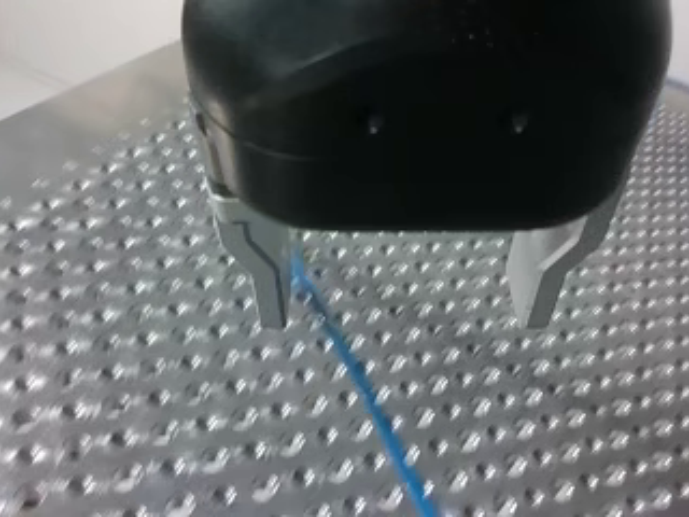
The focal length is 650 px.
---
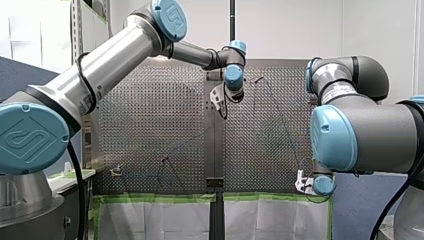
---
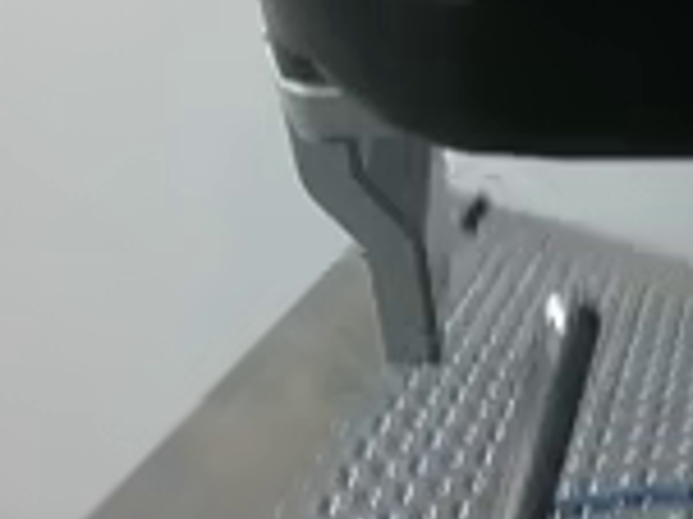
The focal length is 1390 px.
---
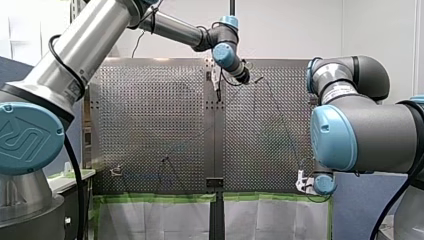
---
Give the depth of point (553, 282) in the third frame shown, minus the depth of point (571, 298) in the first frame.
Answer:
12.7 inches
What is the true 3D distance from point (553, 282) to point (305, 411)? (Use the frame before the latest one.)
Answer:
7.6 inches
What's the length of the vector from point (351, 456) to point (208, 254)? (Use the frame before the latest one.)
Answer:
34.6 inches
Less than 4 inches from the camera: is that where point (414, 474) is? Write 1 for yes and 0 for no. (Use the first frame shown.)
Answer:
0
